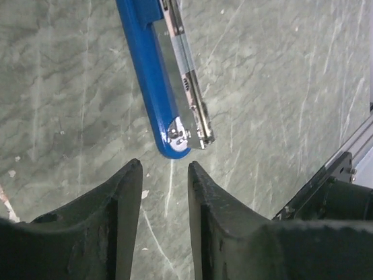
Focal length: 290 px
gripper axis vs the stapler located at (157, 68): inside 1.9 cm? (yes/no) yes
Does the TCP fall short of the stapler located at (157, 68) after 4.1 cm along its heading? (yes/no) yes
